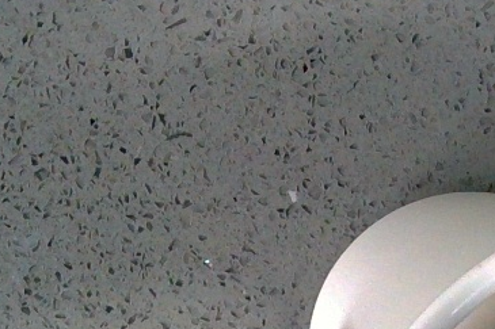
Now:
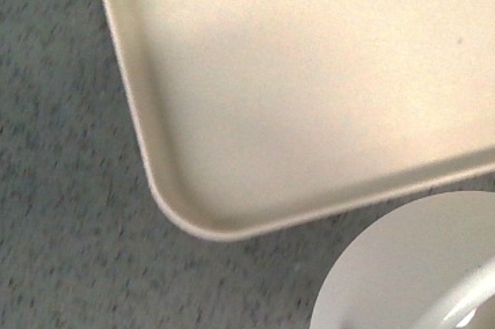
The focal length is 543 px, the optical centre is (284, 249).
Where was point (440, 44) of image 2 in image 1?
out of view
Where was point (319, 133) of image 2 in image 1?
out of view
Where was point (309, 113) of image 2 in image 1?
out of view
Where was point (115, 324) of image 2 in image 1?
out of view
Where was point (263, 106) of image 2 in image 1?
out of view
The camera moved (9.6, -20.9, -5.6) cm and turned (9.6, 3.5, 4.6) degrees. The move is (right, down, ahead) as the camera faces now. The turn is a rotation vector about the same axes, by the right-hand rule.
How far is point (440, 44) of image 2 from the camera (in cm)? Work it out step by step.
In image 1: out of view, so can't triangulate
Estimated depth ≈ 25.2 cm
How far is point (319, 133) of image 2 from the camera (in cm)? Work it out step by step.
In image 1: out of view, so can't triangulate
Estimated depth ≈ 24.6 cm
